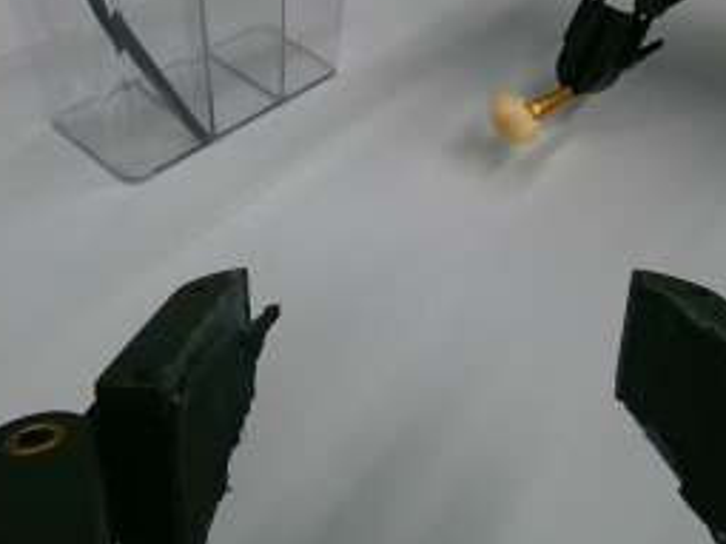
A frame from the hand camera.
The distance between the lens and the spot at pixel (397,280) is 23.6cm.
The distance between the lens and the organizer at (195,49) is 23.5cm.
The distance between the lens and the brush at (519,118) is 27.4cm.
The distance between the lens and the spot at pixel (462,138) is 29.4cm.
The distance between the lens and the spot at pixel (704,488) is 7.8cm.
